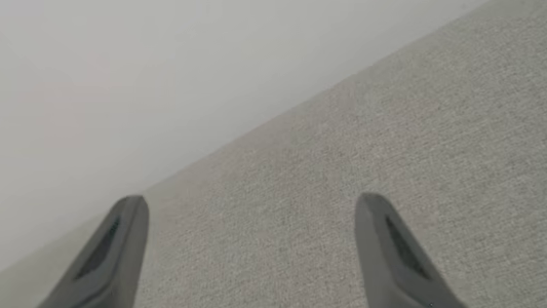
Relative to the camera, the surface at (516,68) sits at a depth of 0.313 metres.
In camera coordinates, the surface at (542,106) has a depth of 0.279 metres.
The camera sees the surface at (163,102) at a depth of 0.638 metres.
The camera sees the surface at (397,156) at a depth of 0.311 metres.
From the viewpoint of this photo, the surface at (140,145) is 0.674 metres away.
Along the camera's viewing axis, the surface at (321,214) is 0.311 metres out.
